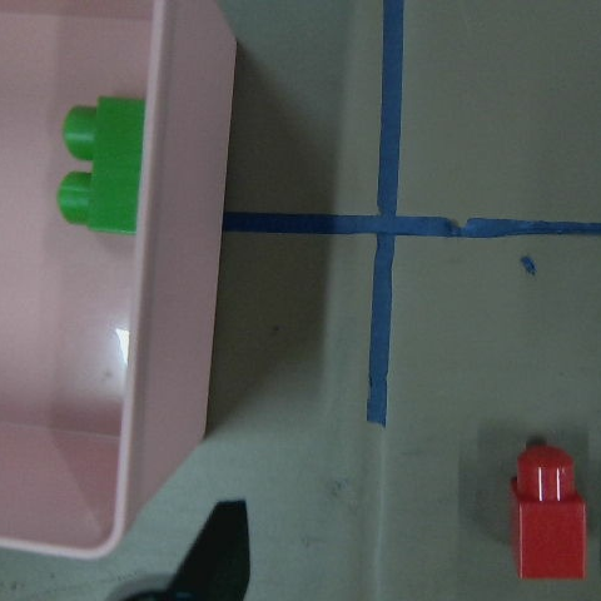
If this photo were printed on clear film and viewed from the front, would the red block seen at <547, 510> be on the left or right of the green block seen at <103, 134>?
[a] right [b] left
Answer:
a
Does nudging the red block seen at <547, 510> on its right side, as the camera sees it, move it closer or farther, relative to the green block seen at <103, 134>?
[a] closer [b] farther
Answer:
a
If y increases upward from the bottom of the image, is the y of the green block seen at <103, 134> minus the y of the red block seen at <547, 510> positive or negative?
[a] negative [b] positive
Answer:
b
